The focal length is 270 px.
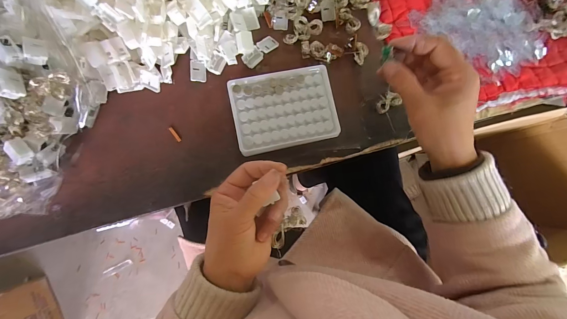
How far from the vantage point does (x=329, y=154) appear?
1.194 feet

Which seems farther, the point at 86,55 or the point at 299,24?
the point at 299,24

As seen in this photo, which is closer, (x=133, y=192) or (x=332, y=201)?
(x=133, y=192)

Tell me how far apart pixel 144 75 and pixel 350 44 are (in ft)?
0.896

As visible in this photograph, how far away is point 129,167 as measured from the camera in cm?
34.4

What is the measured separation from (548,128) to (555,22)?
1.418 feet

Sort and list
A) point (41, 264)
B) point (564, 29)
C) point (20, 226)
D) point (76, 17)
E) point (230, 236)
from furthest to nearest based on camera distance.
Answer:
point (41, 264) → point (564, 29) → point (20, 226) → point (76, 17) → point (230, 236)

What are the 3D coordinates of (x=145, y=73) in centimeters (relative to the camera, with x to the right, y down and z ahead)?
(-16.8, -10.5, 33.1)

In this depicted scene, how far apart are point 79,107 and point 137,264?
2.842ft

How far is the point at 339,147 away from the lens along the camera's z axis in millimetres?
366

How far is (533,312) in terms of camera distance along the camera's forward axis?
24.9cm

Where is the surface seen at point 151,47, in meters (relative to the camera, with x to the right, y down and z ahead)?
(-0.153, -0.130, 0.315)

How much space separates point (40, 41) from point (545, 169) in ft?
3.436

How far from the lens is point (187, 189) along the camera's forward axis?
0.344 m

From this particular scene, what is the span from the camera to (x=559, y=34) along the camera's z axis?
39.5cm

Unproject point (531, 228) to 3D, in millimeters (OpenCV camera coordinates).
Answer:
(256, 72, 281)

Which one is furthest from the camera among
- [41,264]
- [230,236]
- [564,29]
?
[41,264]

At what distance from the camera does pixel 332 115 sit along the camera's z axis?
35.2 cm

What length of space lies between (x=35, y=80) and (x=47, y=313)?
0.997 metres

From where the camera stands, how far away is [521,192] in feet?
2.547

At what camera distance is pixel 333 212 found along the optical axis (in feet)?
1.399

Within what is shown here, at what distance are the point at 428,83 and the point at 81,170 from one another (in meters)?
0.427

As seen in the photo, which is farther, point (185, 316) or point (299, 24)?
point (299, 24)
